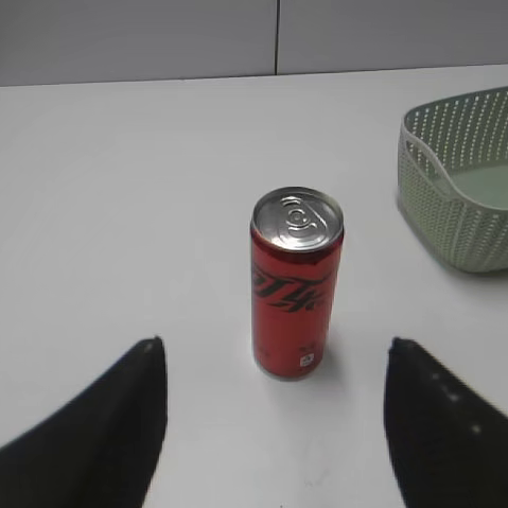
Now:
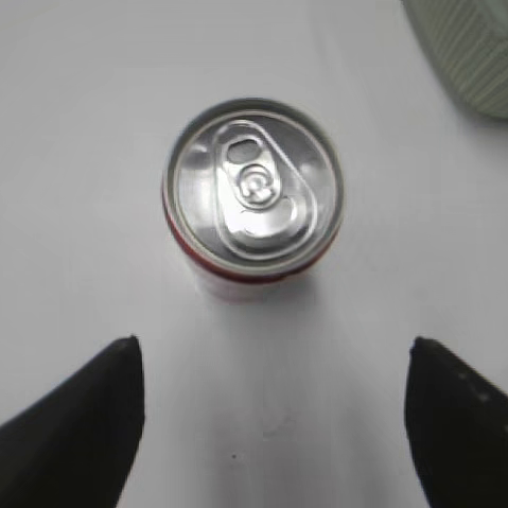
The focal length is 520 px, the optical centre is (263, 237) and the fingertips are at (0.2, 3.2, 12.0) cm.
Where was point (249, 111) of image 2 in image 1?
[295, 192]
